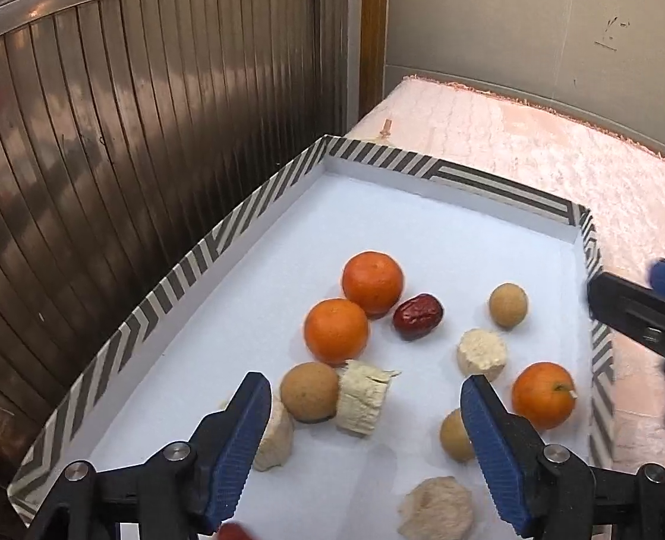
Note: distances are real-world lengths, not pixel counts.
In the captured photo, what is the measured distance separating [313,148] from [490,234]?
5.98 inches

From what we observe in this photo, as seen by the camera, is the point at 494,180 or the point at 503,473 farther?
the point at 494,180

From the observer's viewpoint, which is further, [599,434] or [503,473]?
[599,434]

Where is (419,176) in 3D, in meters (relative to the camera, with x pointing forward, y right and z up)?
(0.280, 0.068, 0.075)

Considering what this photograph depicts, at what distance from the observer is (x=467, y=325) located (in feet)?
0.64

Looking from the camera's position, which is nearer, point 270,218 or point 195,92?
point 270,218

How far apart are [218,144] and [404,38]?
52.4 cm

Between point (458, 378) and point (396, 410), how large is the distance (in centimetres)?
3.7

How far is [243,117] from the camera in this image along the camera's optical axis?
432mm

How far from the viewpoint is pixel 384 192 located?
291 millimetres

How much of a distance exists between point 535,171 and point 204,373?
364 millimetres

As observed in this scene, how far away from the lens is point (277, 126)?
1.697 ft

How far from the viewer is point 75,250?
25.1 cm

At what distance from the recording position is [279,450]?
0.14 meters

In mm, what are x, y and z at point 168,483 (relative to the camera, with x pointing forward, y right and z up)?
(62, -36, -44)

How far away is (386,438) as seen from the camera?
0.494 ft

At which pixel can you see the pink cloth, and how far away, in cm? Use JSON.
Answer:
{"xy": [636, 190], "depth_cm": 33.5}

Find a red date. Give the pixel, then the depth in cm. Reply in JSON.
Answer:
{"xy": [418, 316], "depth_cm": 18.4}

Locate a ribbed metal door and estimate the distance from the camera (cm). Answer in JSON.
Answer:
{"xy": [101, 113], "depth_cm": 23.8}

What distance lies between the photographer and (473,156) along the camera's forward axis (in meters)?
0.35

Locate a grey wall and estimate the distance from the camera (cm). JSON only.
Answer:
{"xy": [577, 25], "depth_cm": 48.7}
